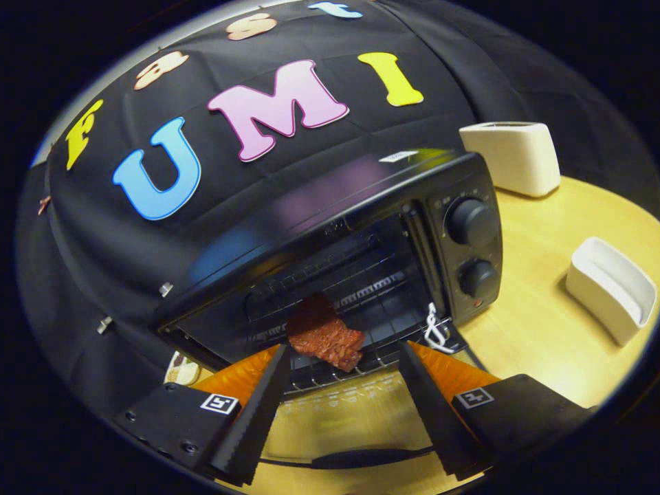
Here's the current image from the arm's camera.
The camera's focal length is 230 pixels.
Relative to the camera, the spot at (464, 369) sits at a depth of 8.7 cm.
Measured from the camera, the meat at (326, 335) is 18.1 cm away.
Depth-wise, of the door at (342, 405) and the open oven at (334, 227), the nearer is the open oven.
